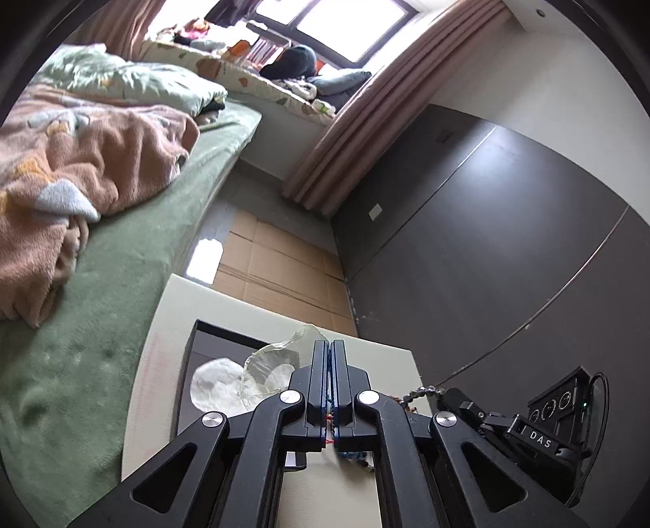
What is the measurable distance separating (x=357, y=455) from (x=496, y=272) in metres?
0.72

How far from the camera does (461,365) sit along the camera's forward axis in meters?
0.68

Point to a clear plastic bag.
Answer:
[277, 361]

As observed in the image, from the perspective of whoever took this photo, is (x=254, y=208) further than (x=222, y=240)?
Yes

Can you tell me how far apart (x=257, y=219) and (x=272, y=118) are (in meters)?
0.68

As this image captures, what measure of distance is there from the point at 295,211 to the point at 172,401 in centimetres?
155.9

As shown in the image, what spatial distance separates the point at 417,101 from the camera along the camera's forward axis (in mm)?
1178

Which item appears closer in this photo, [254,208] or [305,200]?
[254,208]

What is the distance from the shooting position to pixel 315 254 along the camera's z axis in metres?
1.41

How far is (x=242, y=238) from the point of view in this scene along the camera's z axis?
43.73 inches

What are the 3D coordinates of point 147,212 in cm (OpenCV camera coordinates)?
(-26.2, -10.2, 28.6)

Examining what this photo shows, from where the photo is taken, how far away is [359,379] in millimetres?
90

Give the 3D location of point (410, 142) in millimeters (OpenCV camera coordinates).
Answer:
(524, -877, 1327)

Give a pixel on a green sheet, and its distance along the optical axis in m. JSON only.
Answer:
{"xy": [134, 285], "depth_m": 0.217}

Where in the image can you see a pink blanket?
(82, 170)

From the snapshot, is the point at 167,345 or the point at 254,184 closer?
the point at 167,345

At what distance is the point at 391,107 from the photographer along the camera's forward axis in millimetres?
1194

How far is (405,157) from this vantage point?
4.315ft

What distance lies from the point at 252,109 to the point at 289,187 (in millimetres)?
587

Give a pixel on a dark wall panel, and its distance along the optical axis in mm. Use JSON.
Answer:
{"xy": [487, 227], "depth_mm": 753}

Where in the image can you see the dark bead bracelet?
(423, 391)

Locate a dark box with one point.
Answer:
(195,358)

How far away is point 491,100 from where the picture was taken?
0.83 m
